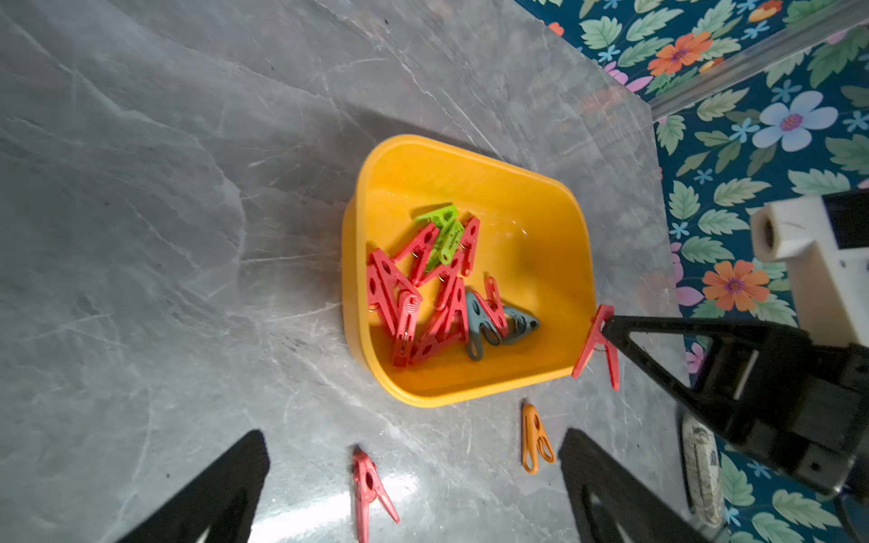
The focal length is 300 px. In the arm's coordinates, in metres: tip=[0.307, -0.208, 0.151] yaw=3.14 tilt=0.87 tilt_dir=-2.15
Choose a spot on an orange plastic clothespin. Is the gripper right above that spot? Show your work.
Orange plastic clothespin: at (535, 440)
Going straight down, the gripper lands at: (311, 392)
Error right in the image ~ 0.215 m
Error up in the image ~ -0.057 m
Image right, in the arm's axes = (cos(yaw), sin(yaw)) = (cos(3.14), sin(3.14)) = (-1.000, 0.002)
Image up, in the arm's axes = (-sin(yaw), cos(yaw)) = (-0.002, -1.000)
Move = error right * image right + error up * image up = 0.215 * (-1.000, 0.002) + (-0.057) * (-0.002, -1.000) = (-0.215, 0.057) m
New position = tip + move = (0.307, -0.208) + (-0.215, 0.057) = (0.092, -0.151) m
Length of the move = sqrt((-0.215)**2 + 0.057**2) = 0.222 m
Lined up (within 0.02 m)? 0.222 >= 0.02, so no
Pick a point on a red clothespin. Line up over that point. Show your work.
Red clothespin: at (369, 487)
Going straight down, the gripper lands at: (311, 392)
Error right in the image ~ 0.043 m
Error up in the image ~ -0.062 m
Image right, in the arm's axes = (cos(yaw), sin(yaw)) = (cos(3.14), sin(3.14)) = (-1.000, 0.002)
Image up, in the arm's axes = (-sin(yaw), cos(yaw)) = (-0.002, -1.000)
Move = error right * image right + error up * image up = 0.043 * (-1.000, 0.002) + (-0.062) * (-0.002, -1.000) = (-0.043, 0.062) m
New position = tip + move = (0.307, -0.208) + (-0.043, 0.062) = (0.264, -0.146) m
Length of the move = sqrt((-0.043)**2 + 0.062**2) = 0.075 m
Lined up to begin with (within 0.02 m)? 0.075 >= 0.02, so no
